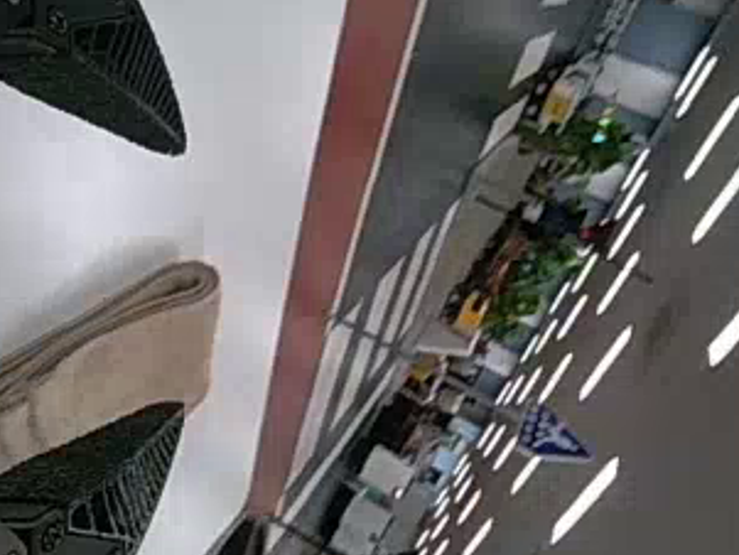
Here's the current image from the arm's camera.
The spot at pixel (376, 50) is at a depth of 2.60 m.
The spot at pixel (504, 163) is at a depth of 8.14 m.
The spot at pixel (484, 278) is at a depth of 10.73 m.
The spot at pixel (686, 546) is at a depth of 3.24 m.
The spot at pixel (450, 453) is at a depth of 10.41 m.
